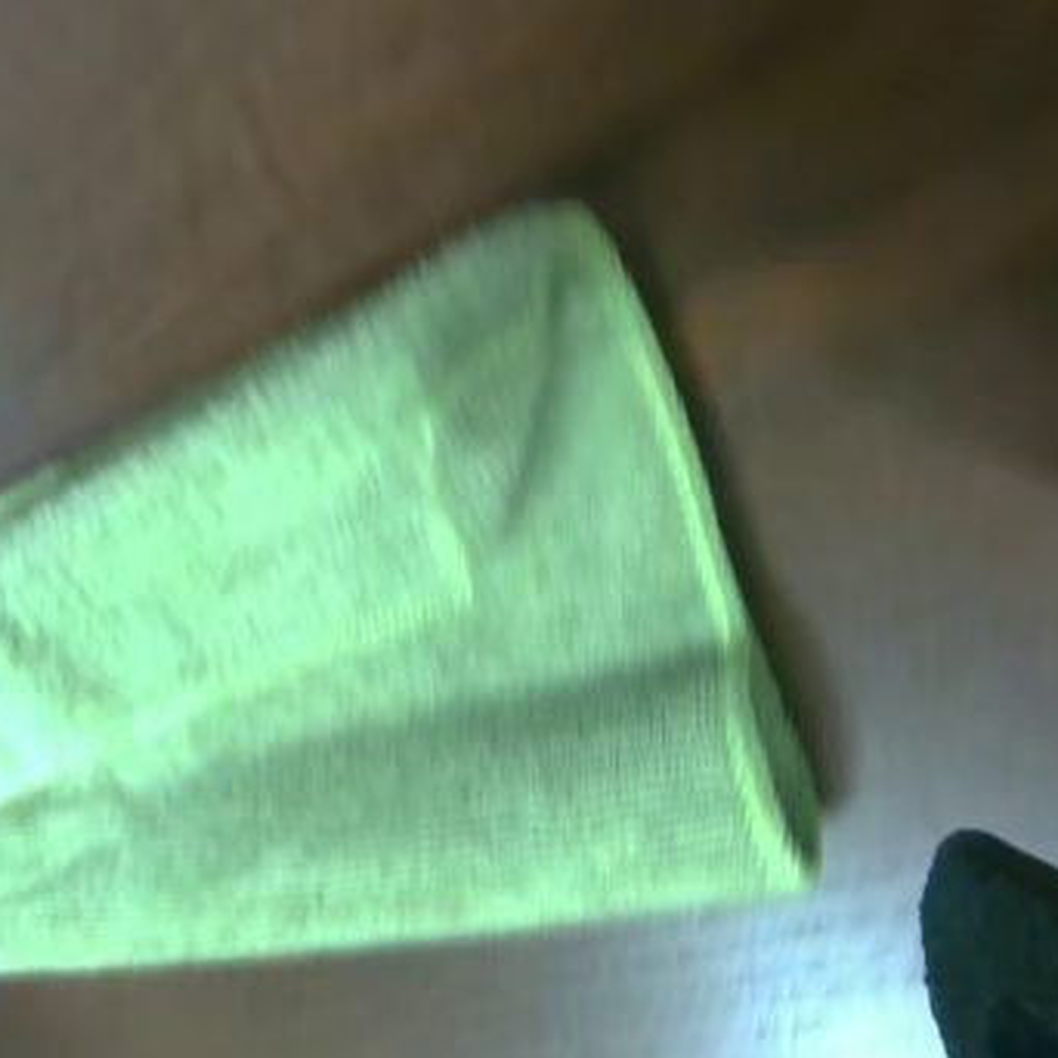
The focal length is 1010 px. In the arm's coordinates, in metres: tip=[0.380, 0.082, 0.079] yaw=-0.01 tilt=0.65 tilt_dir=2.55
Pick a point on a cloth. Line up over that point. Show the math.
Cloth: pixel (310, 685)
Going straight down, the gripper lands at: (690, 730)
Error right in the image ≈ -0.079 m
Error up in the image ≈ -0.003 m
Image right, in the arm's axes = (cos(yaw), sin(yaw)) = (cos(-0.01), sin(-0.01)) = (1.000, -0.010)
Image up, in the arm's axes = (-sin(yaw), cos(yaw)) = (0.010, 1.000)
Move = error right × image right + error up × image up = -0.079 × (1.000, -0.010) + (-0.003) × (0.010, 1.000) = (-0.079, -0.002) m
Target = tip + move = (0.380, 0.082) + (-0.079, -0.002) = (0.301, 0.080) m
Distance to move = √((-0.079)² + (-0.002)²) = 0.079 m
Lined up before moving (within 0.02 m)? 0.079 ≥ 0.02, so no
